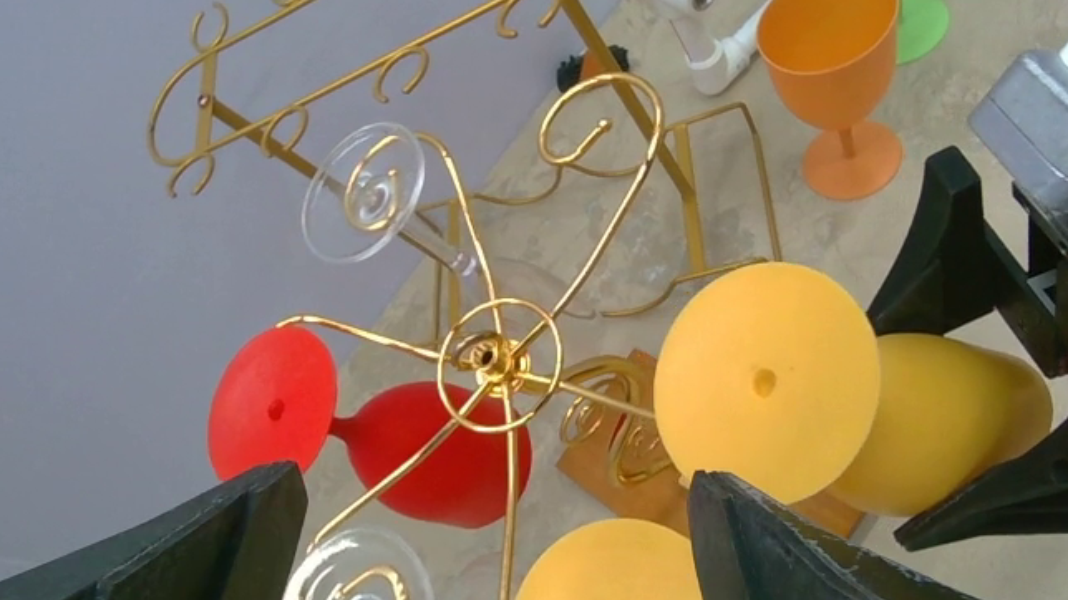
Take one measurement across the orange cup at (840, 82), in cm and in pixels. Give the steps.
Real size ≈ 7.4 cm
Opposite edges: (774, 84), (890, 81)
Size in pixels = √((890 - 774)² + (84 - 81)²) = 116 px
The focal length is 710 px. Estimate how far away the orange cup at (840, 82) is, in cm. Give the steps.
Depth = focal length × real size / size in pixels = 710 × 7.4 / 116 = 45.3 cm
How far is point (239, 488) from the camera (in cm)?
11.7
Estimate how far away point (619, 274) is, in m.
0.649
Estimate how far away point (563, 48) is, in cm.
75.2
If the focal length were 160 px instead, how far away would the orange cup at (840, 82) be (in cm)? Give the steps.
Depth = focal length × real size / size in pixels = 160 × 7.4 / 116 = 10.2 cm
